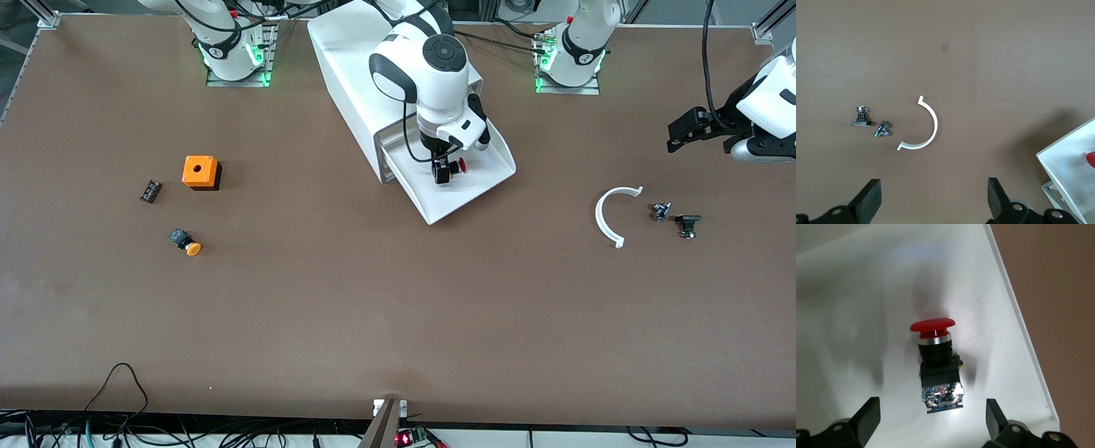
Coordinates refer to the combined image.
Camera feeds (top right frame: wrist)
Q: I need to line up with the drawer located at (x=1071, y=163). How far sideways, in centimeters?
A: To be in line with the drawer located at (x=1071, y=163), the fingertips should slide 32.1 cm to the right.
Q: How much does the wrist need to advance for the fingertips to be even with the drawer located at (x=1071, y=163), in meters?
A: Along the tool axis, the drawer located at (x=1071, y=163) sits beyond the tool tip by 0.277 m.
